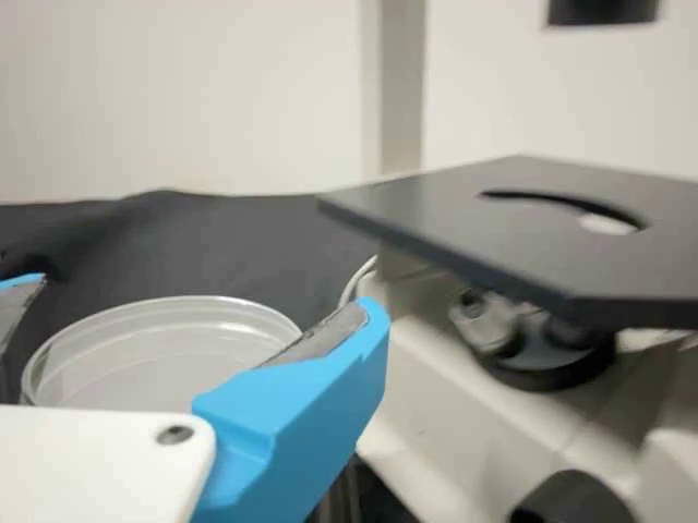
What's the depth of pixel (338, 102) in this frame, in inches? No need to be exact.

Estimated at 41 inches.

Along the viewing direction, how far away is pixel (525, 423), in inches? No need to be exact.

9 inches or so.

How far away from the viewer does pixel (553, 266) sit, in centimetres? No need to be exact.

Depth: 17 centimetres.

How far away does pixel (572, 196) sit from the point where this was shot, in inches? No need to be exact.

Close to 10 inches.

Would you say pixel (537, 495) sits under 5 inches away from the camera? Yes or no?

No

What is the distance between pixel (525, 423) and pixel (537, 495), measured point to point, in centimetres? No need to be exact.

About 4 centimetres, straight-line.

